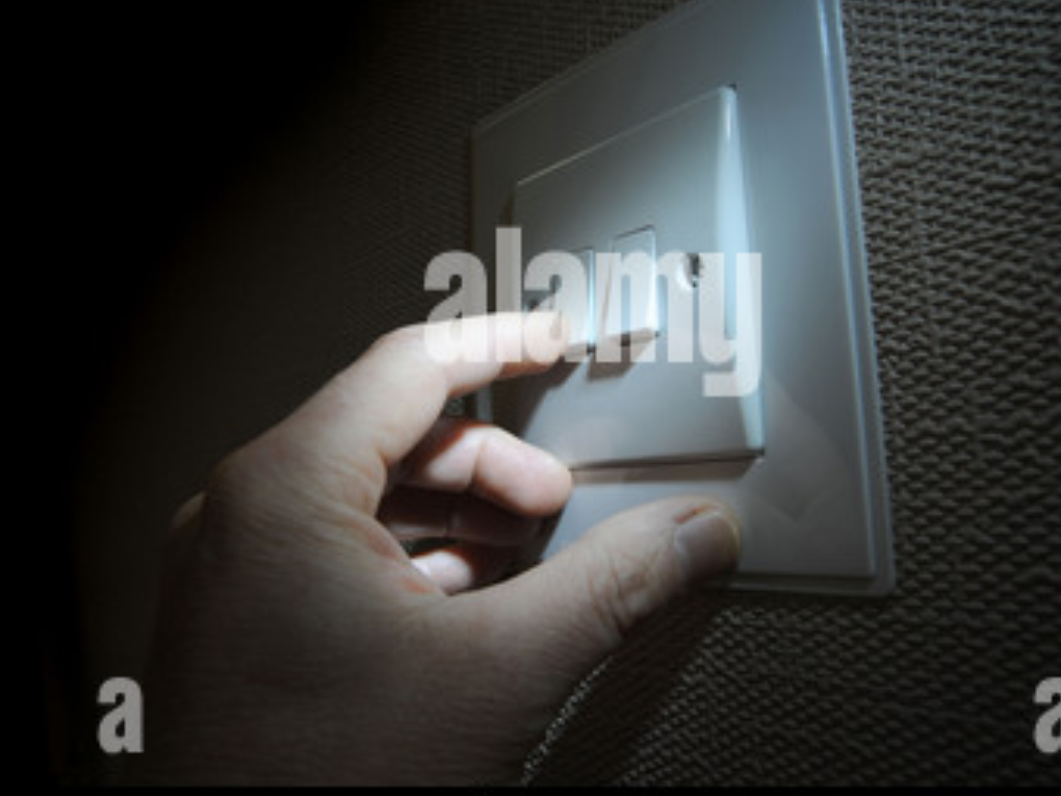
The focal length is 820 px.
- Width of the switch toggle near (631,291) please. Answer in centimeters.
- Approx. 1.2 centimeters
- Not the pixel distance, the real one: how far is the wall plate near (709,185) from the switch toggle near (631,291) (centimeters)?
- Approx. 2.8 centimeters
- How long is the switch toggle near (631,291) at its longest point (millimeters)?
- Approx. 25 millimeters
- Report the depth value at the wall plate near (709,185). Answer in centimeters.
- Approx. 16.9 centimeters
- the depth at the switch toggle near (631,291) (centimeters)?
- Approx. 18.0 centimeters
